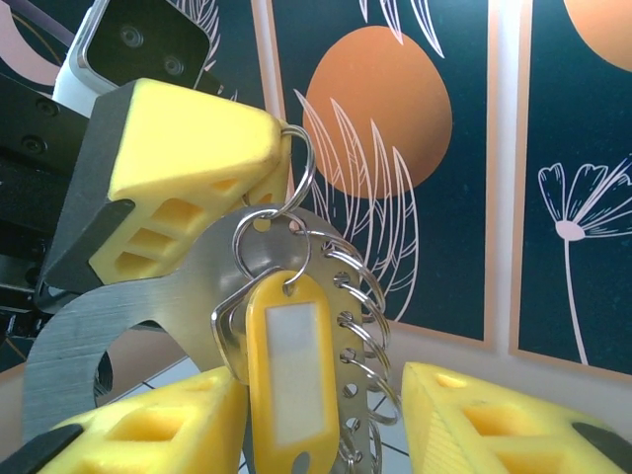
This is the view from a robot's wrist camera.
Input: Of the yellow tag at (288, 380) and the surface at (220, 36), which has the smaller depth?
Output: yellow tag at (288, 380)
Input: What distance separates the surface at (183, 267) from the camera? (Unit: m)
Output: 0.096
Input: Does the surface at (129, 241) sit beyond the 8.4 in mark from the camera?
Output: no
